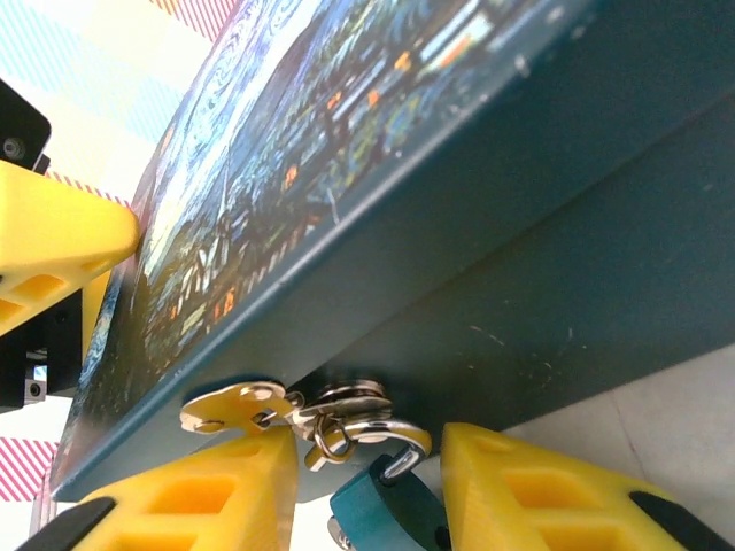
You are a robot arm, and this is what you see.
From the spot at pixel column 89, row 451 to the blue padlock seen at column 388, row 511 it is 0.066 m.
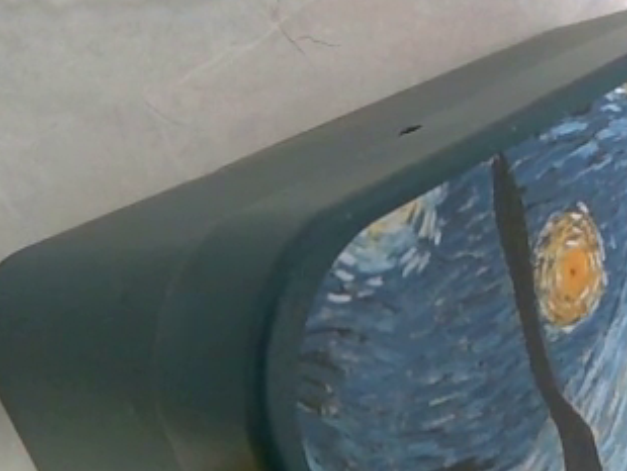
From the spot at pixel column 282, row 79 to the spot at pixel column 522, row 469 it is 0.097 m.
